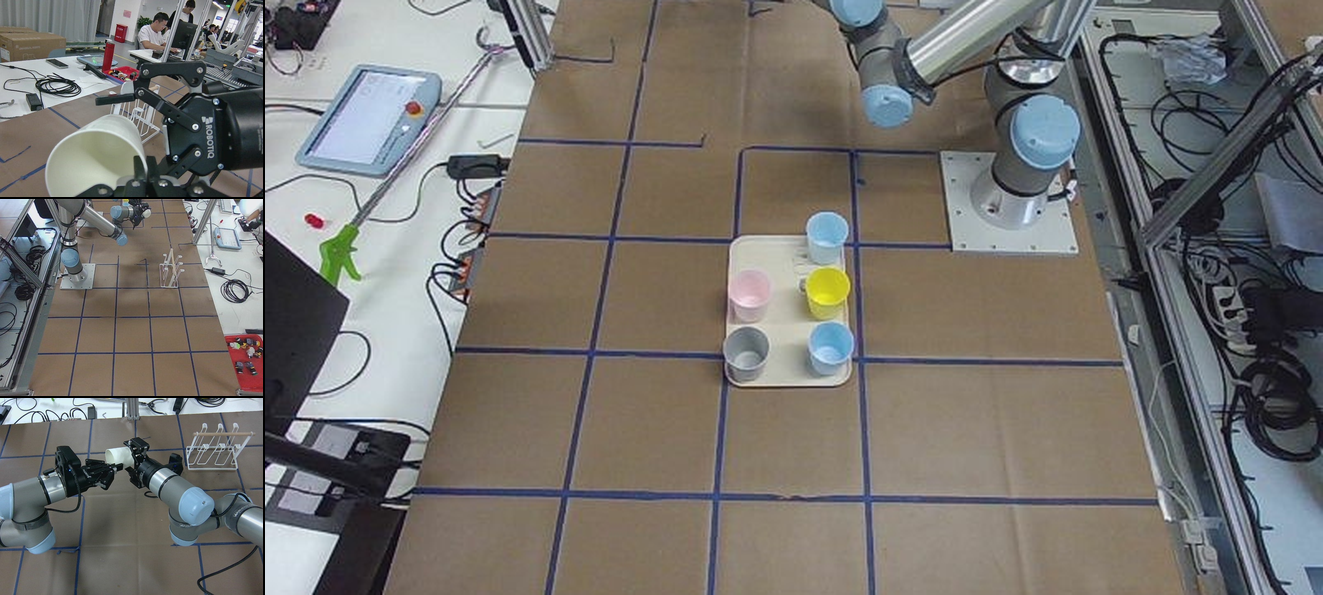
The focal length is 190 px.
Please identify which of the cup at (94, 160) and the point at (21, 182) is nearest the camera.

cup at (94, 160)

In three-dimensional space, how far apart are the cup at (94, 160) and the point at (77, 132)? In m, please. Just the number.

0.063

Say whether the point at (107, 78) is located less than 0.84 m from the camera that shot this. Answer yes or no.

No.

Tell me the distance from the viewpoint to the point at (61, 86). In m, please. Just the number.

1.067

